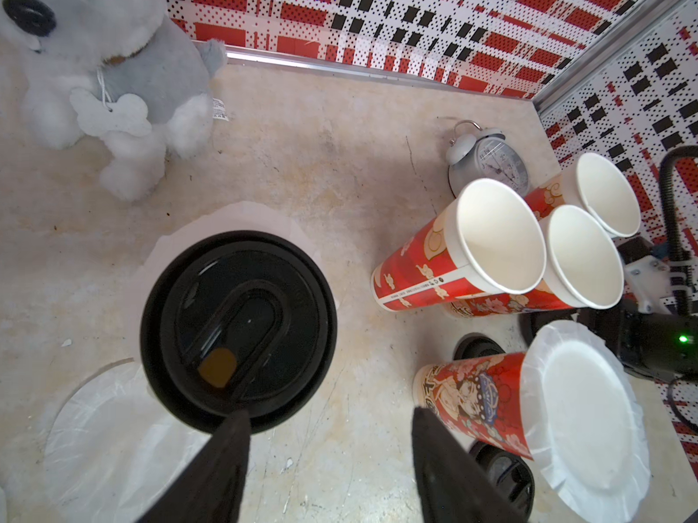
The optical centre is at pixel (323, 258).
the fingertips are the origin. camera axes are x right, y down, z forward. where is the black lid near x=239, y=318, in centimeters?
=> [-4.0, -2.5, 3.5]
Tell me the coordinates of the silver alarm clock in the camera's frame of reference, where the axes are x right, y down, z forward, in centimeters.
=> [22.3, -14.2, 43.5]
